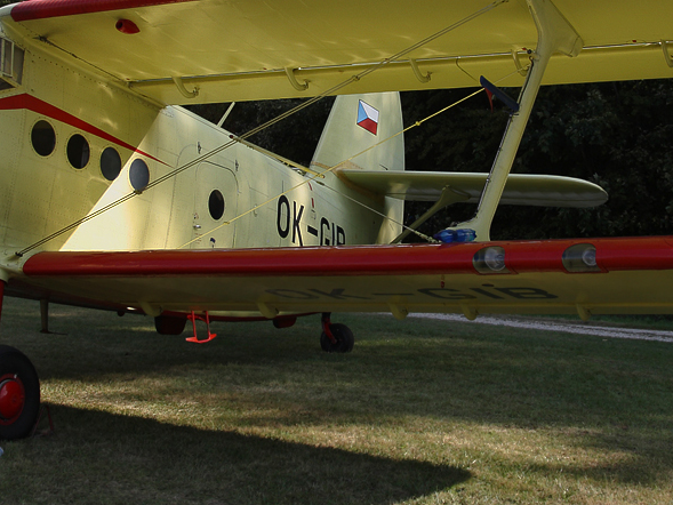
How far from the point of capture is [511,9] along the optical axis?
6.18m

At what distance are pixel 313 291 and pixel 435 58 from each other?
233 centimetres

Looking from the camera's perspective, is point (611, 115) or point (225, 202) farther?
point (611, 115)

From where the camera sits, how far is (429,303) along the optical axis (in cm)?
542

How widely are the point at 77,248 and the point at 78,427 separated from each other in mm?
1343

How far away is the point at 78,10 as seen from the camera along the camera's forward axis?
601cm

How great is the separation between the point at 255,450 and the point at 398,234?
6.44m

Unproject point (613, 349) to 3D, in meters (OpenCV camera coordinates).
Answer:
(3.21, 1.09, 11.23)

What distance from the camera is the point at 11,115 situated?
6078mm

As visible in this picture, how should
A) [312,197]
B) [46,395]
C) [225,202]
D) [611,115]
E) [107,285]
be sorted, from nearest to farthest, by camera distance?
[107,285]
[46,395]
[225,202]
[312,197]
[611,115]

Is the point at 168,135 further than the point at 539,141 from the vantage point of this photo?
No

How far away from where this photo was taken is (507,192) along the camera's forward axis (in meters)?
9.55

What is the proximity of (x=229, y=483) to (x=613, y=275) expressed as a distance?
7.17 ft

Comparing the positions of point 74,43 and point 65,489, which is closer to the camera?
point 65,489

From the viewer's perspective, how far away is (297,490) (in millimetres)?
4877

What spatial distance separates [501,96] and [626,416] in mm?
2905

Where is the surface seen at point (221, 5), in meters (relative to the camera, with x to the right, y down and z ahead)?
(-0.76, -1.62, 5.95)

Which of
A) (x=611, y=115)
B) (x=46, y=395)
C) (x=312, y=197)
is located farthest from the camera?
(x=611, y=115)

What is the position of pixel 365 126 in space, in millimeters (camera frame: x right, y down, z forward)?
(351, -1585, 11536)

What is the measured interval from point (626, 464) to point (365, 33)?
3189 millimetres

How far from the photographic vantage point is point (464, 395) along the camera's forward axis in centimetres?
779

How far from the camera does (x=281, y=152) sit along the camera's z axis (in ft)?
80.8

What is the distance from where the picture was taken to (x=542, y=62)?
5561 mm
